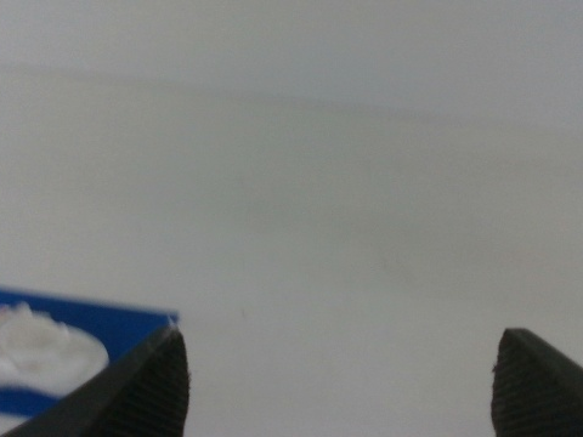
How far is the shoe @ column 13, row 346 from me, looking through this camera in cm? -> Roughly 37.5 cm from the viewpoint.
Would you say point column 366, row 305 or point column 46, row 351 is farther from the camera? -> Point column 366, row 305, by depth.
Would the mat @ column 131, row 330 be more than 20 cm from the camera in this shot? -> yes
